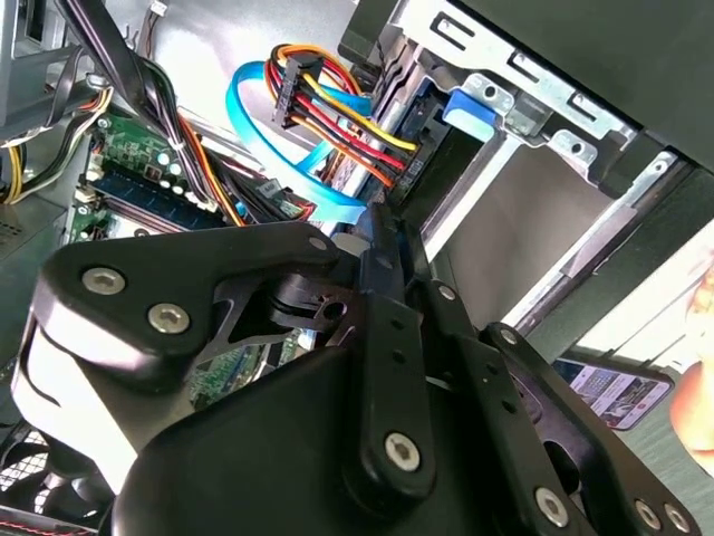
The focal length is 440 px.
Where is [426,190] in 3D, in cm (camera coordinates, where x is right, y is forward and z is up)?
(2.6, 16.1, 2.7)

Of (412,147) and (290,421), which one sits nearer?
(290,421)

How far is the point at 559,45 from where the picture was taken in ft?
0.38

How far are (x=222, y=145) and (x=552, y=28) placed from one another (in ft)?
0.79

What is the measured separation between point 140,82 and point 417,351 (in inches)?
7.02

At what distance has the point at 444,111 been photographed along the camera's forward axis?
141mm

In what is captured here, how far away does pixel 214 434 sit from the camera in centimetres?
6.2

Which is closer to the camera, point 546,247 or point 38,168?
point 546,247

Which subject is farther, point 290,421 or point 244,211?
point 244,211

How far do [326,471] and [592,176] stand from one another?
132 millimetres

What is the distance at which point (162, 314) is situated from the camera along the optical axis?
0.07m

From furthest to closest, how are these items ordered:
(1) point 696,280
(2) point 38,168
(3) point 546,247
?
1. (1) point 696,280
2. (2) point 38,168
3. (3) point 546,247

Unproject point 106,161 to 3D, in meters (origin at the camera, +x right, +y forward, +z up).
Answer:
(-0.172, 0.301, 0.072)

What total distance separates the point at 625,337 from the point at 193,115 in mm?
402

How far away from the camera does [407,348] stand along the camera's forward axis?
87 millimetres

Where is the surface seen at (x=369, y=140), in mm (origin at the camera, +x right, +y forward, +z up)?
(5, 159, 45)

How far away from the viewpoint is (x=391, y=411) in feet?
0.23

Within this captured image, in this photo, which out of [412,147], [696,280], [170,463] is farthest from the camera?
[696,280]

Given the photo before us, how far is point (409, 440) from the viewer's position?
0.07m

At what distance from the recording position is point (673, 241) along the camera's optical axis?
5.69 inches

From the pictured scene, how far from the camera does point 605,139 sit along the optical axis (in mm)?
140

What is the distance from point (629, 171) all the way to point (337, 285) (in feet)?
0.33
